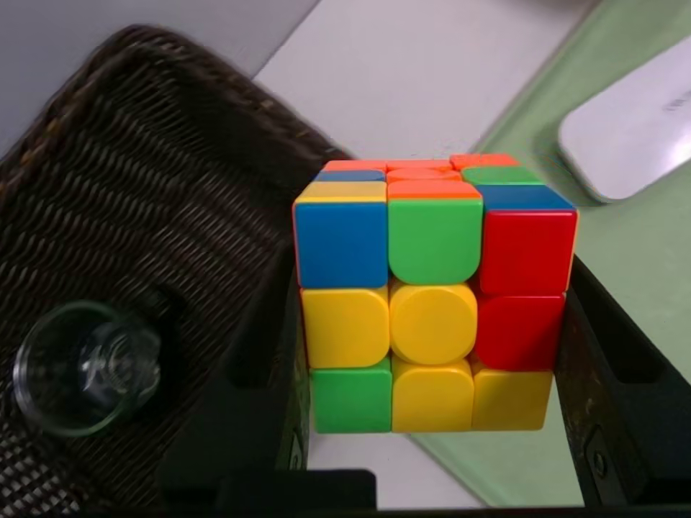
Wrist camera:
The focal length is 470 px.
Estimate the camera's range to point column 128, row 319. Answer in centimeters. I'd estimate 28.1 cm.
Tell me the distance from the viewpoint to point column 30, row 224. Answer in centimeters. 27.0 cm or so.
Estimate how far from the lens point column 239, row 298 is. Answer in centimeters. Looks like 31.8 cm.
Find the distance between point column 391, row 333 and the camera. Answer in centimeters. 10.7 cm, roughly.
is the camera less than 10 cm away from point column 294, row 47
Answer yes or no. No
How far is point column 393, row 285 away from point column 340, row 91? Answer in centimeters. I'd say 26.0 cm.
